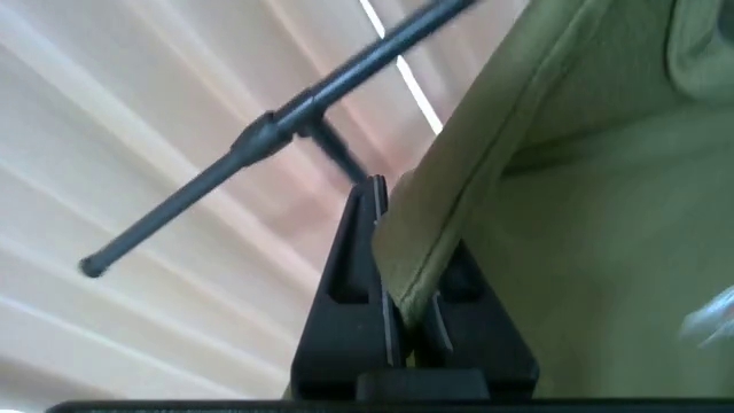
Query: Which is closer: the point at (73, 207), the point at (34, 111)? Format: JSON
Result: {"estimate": "point at (34, 111)"}
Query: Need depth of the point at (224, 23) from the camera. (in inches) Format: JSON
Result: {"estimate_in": 18.0}
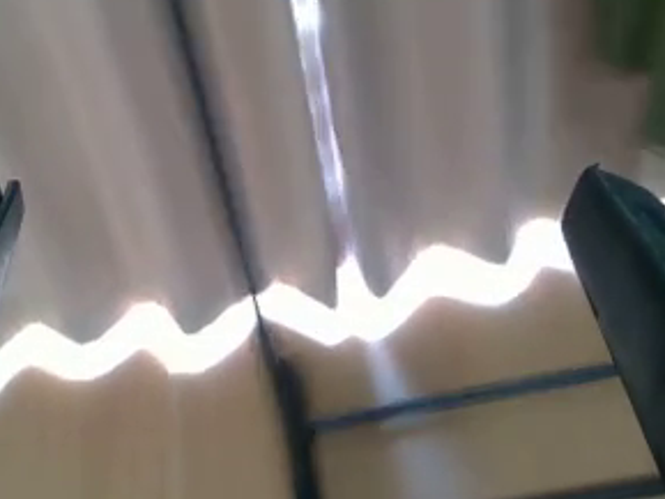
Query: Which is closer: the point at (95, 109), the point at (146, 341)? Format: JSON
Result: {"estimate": "point at (95, 109)"}
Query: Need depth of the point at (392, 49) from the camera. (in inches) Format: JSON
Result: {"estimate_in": 30.5}
